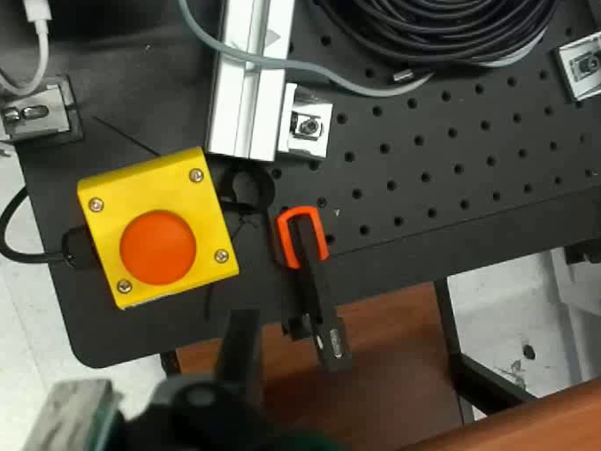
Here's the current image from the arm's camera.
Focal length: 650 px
What's the depth of the tabletop located at column 554, row 432 in this frame? Use cm.
Approx. 45.4 centimeters.

Please tell me the depth of the spot at column 160, row 165 as seen from the camera. Use cm.
Approx. 39.8 centimeters.

Depth estimate for the spot at column 361, row 401, please. Use cm.
Approx. 105.9 centimeters.

Using depth, how far is the tabletop located at column 554, row 432 from the spot at column 252, row 390? Use cm.
Approx. 39.5 centimeters.

